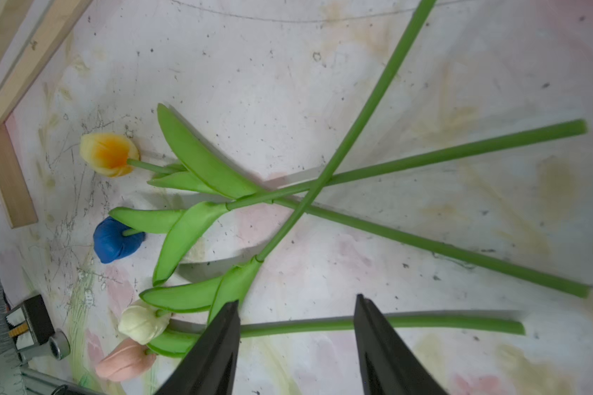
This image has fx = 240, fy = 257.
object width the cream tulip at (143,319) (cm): 4
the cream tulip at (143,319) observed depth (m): 0.20
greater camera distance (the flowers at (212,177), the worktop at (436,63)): flowers
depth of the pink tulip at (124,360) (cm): 22
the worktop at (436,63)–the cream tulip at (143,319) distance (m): 0.26
